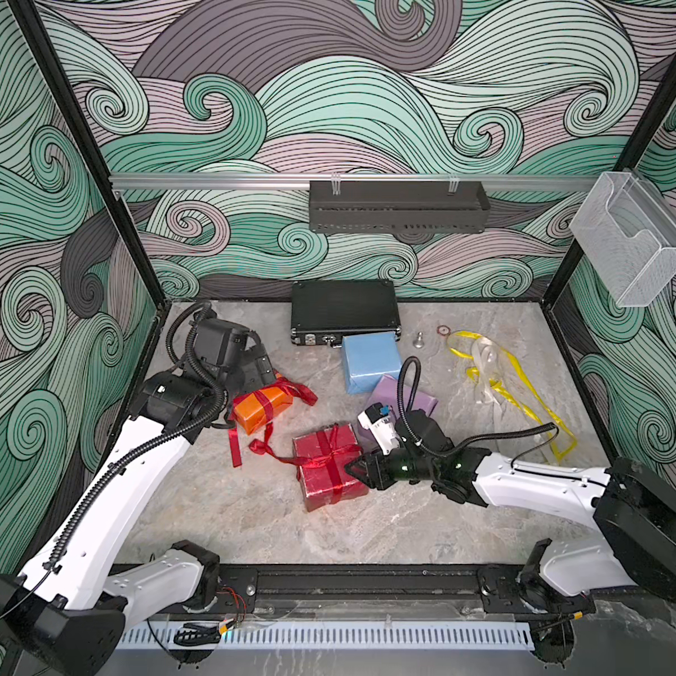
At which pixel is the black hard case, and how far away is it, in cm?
(333, 311), 116.1 cm
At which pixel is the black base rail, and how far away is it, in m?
(270, 581), 0.775 m
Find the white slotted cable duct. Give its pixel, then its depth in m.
(454, 635), 0.708 m
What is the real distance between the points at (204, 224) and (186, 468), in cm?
61.6
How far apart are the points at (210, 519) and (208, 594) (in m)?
0.185
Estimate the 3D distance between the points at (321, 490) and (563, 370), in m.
0.717
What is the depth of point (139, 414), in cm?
46.0
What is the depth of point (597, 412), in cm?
105.1
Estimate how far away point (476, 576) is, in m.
0.767
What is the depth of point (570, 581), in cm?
59.5
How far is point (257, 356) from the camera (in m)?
0.671
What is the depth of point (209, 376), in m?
0.518
